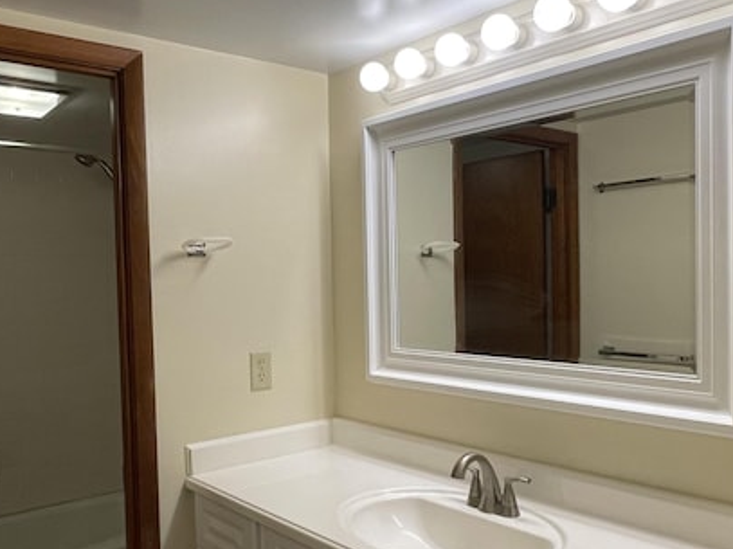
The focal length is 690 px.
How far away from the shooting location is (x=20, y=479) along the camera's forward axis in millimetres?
3001

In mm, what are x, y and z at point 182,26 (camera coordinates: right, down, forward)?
(-485, -652, 1825)

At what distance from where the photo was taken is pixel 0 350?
9.73ft

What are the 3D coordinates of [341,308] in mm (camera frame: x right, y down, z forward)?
(-85, 115, 2277)

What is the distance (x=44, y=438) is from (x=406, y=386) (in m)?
1.94

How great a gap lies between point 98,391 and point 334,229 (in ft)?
5.45

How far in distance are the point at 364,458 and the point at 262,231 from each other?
764 mm

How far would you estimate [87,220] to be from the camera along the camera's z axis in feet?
10.5

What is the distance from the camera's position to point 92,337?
10.6ft

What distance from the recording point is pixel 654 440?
150cm

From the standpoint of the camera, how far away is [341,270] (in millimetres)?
2279

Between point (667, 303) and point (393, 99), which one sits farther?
point (393, 99)

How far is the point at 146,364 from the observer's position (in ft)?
6.15

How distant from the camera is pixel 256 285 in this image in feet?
6.93

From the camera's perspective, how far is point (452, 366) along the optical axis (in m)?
1.96

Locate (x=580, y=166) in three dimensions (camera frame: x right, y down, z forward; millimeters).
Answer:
(512, -257, 1676)

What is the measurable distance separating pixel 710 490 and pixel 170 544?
4.60ft

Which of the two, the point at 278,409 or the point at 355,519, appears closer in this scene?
the point at 355,519

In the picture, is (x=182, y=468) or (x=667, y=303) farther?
(x=182, y=468)

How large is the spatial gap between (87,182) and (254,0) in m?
1.86

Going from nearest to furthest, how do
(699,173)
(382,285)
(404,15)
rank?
(699,173), (404,15), (382,285)

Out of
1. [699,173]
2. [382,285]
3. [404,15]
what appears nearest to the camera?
[699,173]

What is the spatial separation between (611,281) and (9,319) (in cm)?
255
